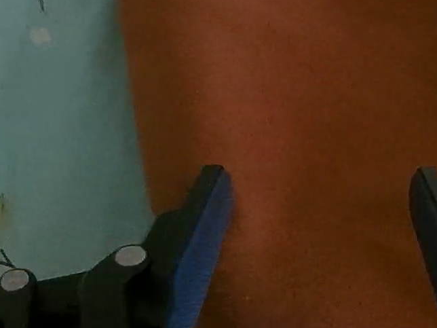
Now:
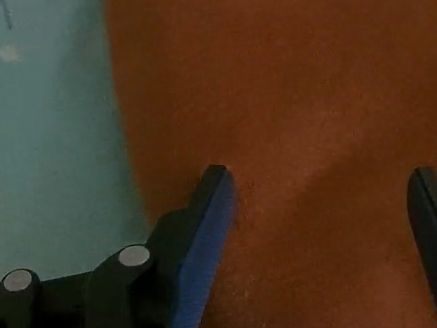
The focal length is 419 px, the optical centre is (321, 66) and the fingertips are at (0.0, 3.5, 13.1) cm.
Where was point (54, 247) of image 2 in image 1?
[86, 234]
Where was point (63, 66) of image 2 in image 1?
[97, 50]
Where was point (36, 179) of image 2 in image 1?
[68, 164]
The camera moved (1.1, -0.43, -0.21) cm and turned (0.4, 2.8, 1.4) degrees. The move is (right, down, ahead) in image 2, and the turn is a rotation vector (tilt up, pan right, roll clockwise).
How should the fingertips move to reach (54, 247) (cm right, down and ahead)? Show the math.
Same point in image 1: (86, 234)
Lens distortion: too large to triangulate
Estimated depth ≈ 13.2 cm
Right of the camera ≈ -10.8 cm
Down from the camera ≈ 7.3 cm
From the fingertips = (right, down, depth) - fingertips = (-10.8, 7.3, 13.2) - (0.0, 3.5, 13.1) = (-10.8, 3.8, 0.1) cm
Would closing now pinch that exact spot? no
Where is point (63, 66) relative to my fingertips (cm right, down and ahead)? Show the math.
Same point in image 1: (97, 50)
Lens distortion: too large to triangulate
Estimated depth ≈ 18.7 cm
Right of the camera ≈ -13.4 cm
Down from the camera ≈ 0.0 cm
From the fingertips = (right, down, depth) - fingertips = (-13.4, 0.0, 18.7) - (0.0, 3.5, 13.1) = (-13.4, -3.5, 5.6) cm
Would closing now pinch that exact spot? no
